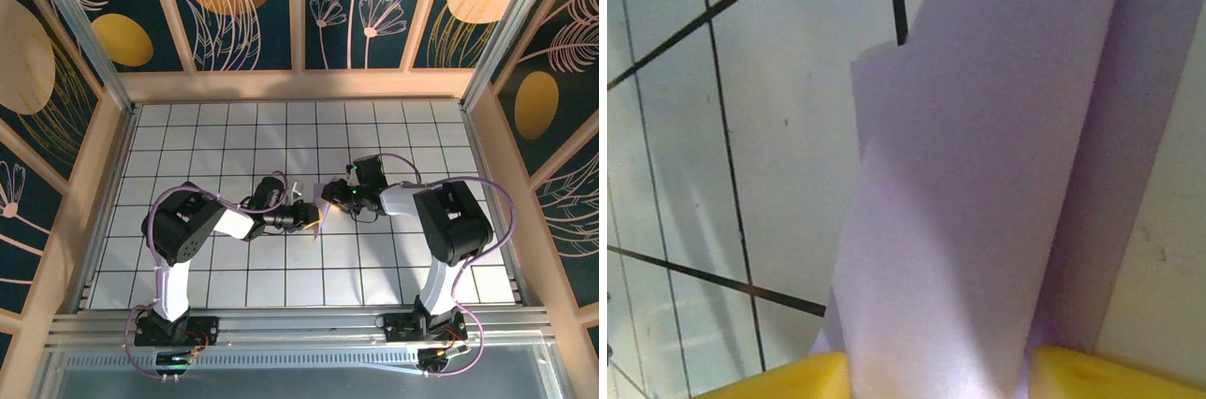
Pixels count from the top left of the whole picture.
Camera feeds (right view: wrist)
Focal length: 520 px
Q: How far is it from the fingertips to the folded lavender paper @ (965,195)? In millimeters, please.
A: 35 millimeters.
